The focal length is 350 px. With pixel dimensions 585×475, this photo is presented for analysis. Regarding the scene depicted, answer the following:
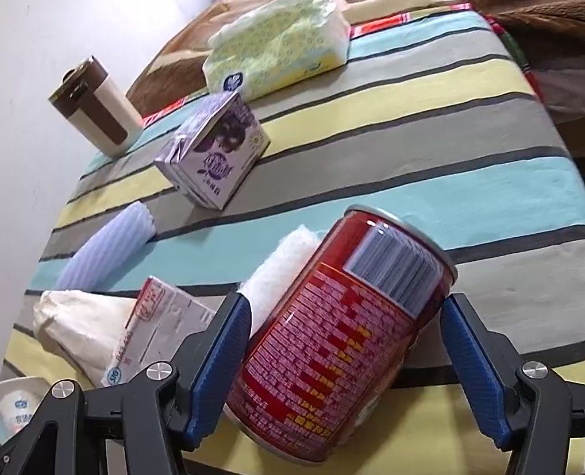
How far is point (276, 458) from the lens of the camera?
0.132 m

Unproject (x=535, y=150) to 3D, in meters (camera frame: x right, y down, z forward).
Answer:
(0.123, -0.043, 0.145)

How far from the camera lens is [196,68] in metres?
0.552

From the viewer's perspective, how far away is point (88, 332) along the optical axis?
0.181m

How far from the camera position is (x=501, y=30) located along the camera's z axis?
0.262 m

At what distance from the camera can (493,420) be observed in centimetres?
6.5

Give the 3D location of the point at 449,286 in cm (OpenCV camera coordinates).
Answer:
(5.3, 1.7, 11.1)

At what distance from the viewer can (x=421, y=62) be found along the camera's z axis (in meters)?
0.231

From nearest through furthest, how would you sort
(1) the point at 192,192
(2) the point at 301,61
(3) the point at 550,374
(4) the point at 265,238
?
1. (3) the point at 550,374
2. (4) the point at 265,238
3. (1) the point at 192,192
4. (2) the point at 301,61

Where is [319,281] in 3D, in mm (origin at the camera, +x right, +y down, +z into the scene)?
(8, 14, 110)

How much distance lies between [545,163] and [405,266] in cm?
10.6

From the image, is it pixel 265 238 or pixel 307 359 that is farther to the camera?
pixel 265 238

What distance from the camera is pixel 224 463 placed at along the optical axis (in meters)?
0.141

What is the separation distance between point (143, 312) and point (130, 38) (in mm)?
1653

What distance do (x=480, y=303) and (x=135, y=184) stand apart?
13.37 inches

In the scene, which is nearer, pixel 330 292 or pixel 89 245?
pixel 330 292

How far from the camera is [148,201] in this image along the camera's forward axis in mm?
311

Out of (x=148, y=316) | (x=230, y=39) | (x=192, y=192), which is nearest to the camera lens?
(x=148, y=316)

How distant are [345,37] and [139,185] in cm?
25.0

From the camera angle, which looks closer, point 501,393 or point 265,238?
point 501,393

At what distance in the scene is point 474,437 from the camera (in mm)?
99

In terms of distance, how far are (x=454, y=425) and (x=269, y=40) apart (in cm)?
32.0

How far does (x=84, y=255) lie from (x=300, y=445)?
239 millimetres
